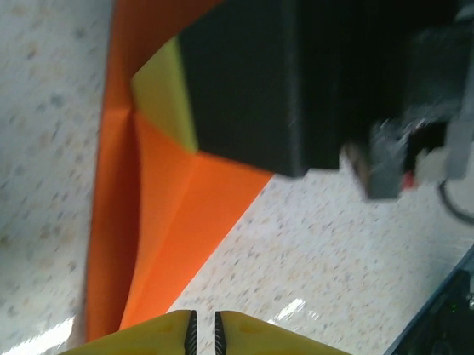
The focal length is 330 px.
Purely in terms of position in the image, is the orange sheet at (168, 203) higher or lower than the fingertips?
higher
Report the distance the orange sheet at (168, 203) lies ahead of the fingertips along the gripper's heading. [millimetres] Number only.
63
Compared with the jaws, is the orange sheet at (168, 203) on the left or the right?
left
